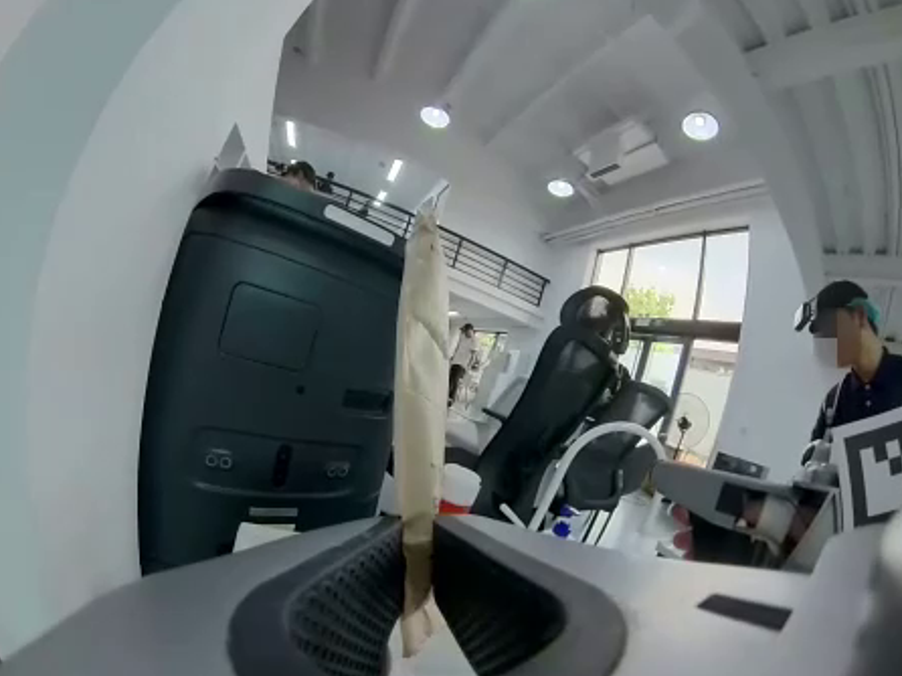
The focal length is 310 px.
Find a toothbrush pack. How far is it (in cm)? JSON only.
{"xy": [421, 381], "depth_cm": 10.8}
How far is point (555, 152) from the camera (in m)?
4.297
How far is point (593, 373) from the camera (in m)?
0.805
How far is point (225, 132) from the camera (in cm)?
34.7
